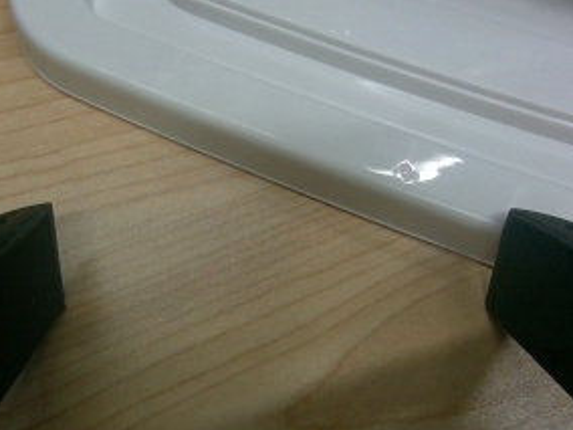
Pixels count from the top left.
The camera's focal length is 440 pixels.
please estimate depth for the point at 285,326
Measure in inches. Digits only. 3.9
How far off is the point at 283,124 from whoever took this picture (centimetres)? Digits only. 10.8
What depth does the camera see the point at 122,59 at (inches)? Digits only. 4.4
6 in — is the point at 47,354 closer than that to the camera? yes
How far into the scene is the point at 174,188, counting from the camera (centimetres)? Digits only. 10.9
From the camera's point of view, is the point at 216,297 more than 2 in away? yes
